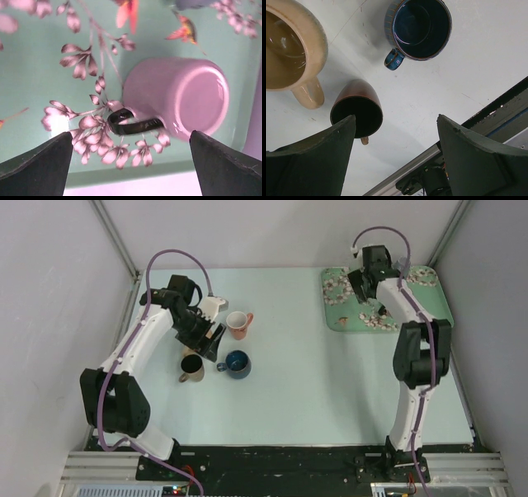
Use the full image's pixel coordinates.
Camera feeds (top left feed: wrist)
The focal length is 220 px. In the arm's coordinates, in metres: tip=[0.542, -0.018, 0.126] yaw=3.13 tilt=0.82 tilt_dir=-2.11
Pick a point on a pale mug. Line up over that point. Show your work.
Pale mug: pixel (177, 95)
Going straight down, the gripper lands at: (84, 108)
Gap right in the image ~ 0.060 m
Gap up in the image ~ 0.020 m
Image right, in the arm's axes = (cos(yaw), sin(yaw)) = (cos(3.13), sin(3.13)) = (-1.000, 0.012)
Image up, in the arm's axes = (-sin(yaw), cos(yaw)) = (-0.012, -1.000)
Move = gap right * image right + gap up * image up = 0.060 * (-1.000, 0.012) + 0.020 * (-0.012, -1.000) = (-0.060, -0.019) m
New position = tip + move = (0.542, -0.018) + (-0.060, -0.019) = (0.482, -0.037) m
Length of the move = sqrt((-0.060)**2 + (-0.019)**2) = 0.063 m
Lined up to begin with (within 0.02 m)? 0.063 >= 0.02, so no
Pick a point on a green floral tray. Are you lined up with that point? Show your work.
Green floral tray: pixel (17, 87)
Going straight down, the gripper lands at: (84, 108)
Gap right in the image ~ -0.064 m
Gap up in the image ~ 0.027 m
Image right, in the arm's axes = (cos(yaw), sin(yaw)) = (cos(3.13), sin(3.13)) = (-1.000, 0.012)
Image up, in the arm's axes = (-sin(yaw), cos(yaw)) = (-0.012, -1.000)
Move = gap right * image right + gap up * image up = -0.064 * (-1.000, 0.012) + 0.027 * (-0.012, -1.000) = (0.064, -0.028) m
New position = tip + move = (0.542, -0.018) + (0.064, -0.028) = (0.606, -0.046) m
Length of the move = sqrt(0.064**2 + (-0.028)**2) = 0.070 m
Lined up (within 0.02 m)? 0.070 >= 0.02, so no
